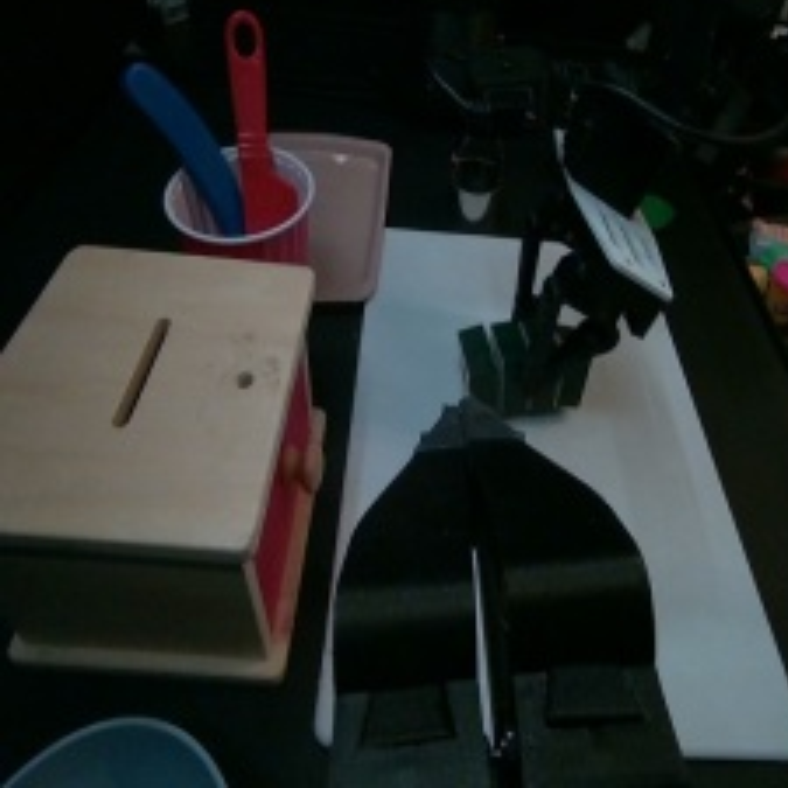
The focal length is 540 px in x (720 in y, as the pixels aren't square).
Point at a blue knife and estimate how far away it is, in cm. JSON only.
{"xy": [166, 106], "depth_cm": 30.9}
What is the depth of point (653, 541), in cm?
31.4
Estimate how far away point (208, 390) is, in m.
0.232
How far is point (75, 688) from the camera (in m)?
0.253
